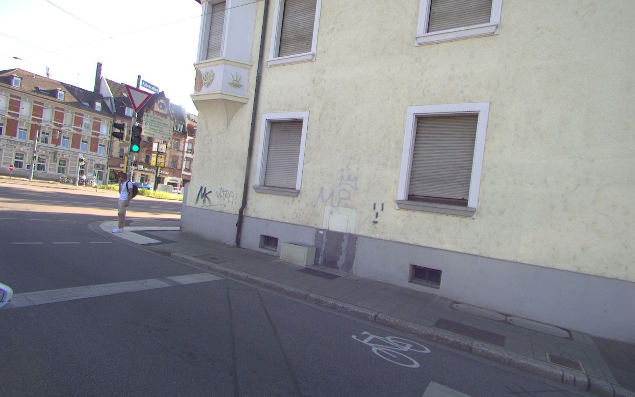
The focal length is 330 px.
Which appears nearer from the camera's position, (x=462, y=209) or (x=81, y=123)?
(x=462, y=209)

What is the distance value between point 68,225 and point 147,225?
230cm

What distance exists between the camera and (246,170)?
9.07m

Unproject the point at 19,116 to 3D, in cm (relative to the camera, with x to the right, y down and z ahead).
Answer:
(-4072, -1193, 4441)

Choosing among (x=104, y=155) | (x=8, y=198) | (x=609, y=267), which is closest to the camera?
(x=609, y=267)

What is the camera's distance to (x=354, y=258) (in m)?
7.21

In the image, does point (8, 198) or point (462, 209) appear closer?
point (462, 209)

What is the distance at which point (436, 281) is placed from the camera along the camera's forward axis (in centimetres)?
885

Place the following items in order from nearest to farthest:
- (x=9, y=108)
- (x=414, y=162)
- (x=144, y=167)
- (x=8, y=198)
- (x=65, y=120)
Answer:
(x=414, y=162)
(x=8, y=198)
(x=9, y=108)
(x=65, y=120)
(x=144, y=167)

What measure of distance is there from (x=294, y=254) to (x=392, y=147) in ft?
10.4

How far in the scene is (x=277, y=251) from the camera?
27.3 feet

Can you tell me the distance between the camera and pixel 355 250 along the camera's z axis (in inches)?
284

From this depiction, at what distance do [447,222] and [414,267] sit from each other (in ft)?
3.65

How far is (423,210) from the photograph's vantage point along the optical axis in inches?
256

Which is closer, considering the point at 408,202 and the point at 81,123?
the point at 408,202

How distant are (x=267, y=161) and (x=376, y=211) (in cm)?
349

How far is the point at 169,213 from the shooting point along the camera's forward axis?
60.1 feet

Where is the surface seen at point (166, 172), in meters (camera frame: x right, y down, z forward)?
(-29.30, -6.48, 62.83)

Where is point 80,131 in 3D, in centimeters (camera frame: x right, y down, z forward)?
(-3703, -1132, 5068)

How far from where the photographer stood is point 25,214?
10608mm

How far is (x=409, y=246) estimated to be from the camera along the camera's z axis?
6604 mm

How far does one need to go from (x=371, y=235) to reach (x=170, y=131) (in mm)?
7953

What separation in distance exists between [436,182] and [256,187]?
15.1 ft
